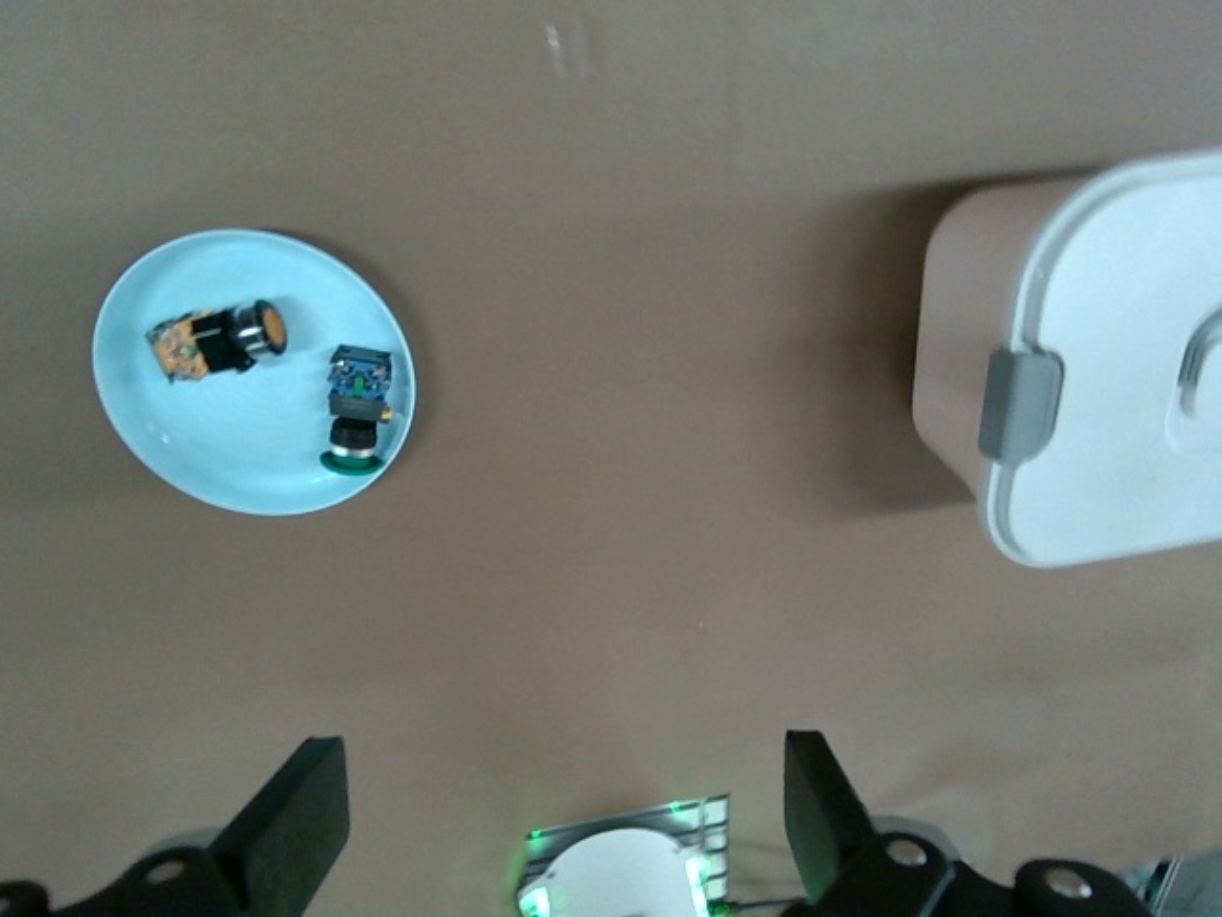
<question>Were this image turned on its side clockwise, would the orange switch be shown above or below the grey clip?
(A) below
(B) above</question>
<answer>(B)</answer>
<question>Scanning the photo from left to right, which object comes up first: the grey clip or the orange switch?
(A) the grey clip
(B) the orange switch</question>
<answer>(B)</answer>
